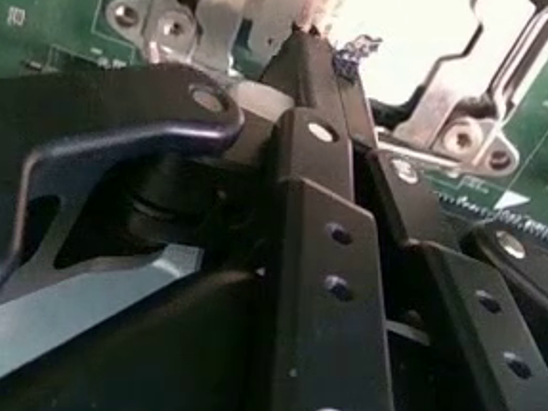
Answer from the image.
* **camera range to the spot at pixel <361, 358>:** 7.6 cm
* **the spot at pixel <12, 249> range from camera:** 7.3 cm
* **nearest to cam (the spot at pixel <478, 79>|the spot at pixel <165, 312>):** The spot at pixel <165, 312>
* **Distance (the spot at pixel <327, 306>, the spot at pixel <432, 293>):** 2.2 cm
* **the spot at pixel <235, 404> or the spot at pixel <432, 293> in front:** The spot at pixel <235, 404>
* **the spot at pixel <327, 306> range from camera:** 8.1 cm
